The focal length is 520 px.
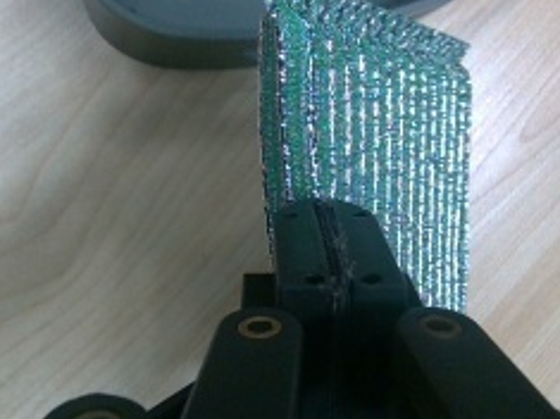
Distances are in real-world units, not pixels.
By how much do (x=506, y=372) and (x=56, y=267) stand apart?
15.7 centimetres

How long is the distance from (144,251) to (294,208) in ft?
0.289

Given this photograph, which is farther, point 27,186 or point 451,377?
point 27,186

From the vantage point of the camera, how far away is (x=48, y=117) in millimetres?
177

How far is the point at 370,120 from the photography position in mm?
138

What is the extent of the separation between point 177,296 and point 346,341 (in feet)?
0.391

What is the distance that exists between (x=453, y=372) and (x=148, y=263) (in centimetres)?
14.2

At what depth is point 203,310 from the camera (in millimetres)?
193

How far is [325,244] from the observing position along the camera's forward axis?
0.316 ft

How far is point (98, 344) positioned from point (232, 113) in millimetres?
97

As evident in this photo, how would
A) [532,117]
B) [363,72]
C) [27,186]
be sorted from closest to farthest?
[363,72], [27,186], [532,117]

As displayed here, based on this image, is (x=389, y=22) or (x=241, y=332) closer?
(x=241, y=332)

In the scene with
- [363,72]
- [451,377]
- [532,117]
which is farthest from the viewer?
[532,117]

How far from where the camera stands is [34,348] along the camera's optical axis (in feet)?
0.583

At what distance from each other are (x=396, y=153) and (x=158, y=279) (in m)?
0.097

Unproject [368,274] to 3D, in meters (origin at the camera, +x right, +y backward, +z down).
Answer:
(0.014, -0.085, 0.011)

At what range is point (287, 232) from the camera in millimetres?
100

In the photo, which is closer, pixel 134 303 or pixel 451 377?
pixel 451 377

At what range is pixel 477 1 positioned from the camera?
0.220 m

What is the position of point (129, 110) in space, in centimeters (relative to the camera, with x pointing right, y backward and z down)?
(-5.3, -18.4, -3.5)

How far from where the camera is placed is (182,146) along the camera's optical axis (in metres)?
0.189

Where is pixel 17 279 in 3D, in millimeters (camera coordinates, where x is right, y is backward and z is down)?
(-91, -176, 24)

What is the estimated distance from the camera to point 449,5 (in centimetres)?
21.6
